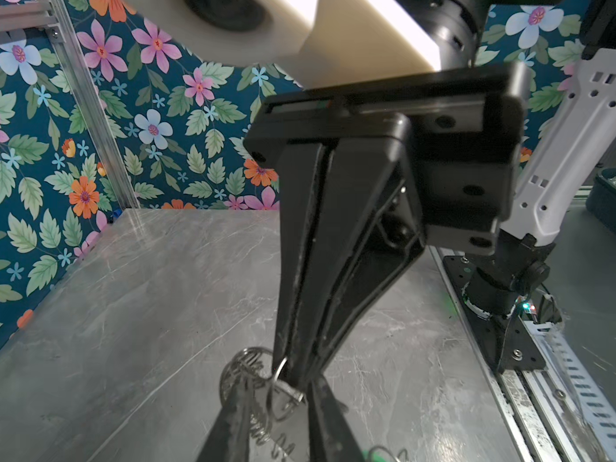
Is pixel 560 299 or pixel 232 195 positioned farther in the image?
pixel 232 195

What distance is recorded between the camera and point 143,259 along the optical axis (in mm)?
580

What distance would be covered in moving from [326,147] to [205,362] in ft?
1.343

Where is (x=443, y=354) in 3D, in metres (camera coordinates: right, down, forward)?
(0.191, 0.165, 0.449)

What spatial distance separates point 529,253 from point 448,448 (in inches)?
9.28

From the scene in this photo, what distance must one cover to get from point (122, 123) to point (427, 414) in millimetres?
784

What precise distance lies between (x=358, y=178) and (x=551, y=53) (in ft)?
2.335

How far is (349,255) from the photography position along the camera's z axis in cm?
10.0

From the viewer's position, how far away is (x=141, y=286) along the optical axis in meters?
0.527

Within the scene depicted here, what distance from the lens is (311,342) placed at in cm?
10.1

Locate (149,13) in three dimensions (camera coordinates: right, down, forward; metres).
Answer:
(-0.035, -0.045, 0.060)

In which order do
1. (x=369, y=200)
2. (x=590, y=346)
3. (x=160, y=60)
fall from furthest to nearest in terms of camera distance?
(x=160, y=60), (x=590, y=346), (x=369, y=200)

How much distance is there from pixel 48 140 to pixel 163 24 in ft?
2.217

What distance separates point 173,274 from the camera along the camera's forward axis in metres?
0.551

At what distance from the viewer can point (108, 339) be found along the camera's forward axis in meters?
0.447

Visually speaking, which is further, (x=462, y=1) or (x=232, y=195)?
(x=232, y=195)

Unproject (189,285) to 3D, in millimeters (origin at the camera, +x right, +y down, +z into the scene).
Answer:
(-223, 94, 532)

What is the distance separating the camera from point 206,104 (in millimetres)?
631

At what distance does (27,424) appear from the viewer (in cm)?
35.5

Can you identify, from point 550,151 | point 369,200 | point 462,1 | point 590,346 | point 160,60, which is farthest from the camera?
point 160,60

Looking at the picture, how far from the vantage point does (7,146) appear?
453 millimetres

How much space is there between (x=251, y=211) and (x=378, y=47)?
63.0cm

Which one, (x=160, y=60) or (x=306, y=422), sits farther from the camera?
(x=160, y=60)
